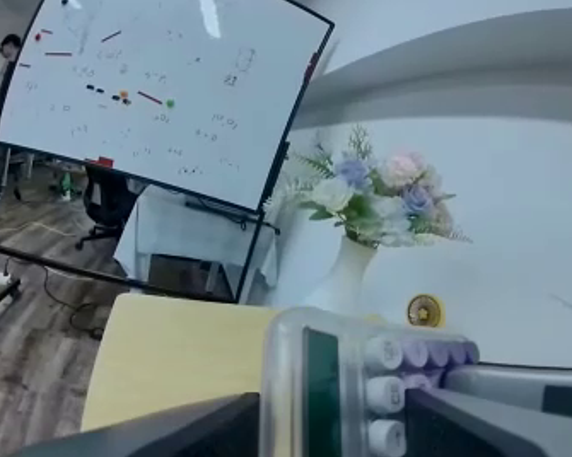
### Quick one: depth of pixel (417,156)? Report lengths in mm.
312 mm

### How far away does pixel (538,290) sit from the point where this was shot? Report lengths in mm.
308 mm

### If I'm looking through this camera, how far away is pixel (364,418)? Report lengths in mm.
91 mm

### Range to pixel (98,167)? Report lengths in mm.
891 mm

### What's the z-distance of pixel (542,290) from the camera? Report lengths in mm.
302 mm

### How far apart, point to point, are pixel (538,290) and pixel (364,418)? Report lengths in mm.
457 mm

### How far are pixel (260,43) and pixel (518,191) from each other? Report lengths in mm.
1001 mm

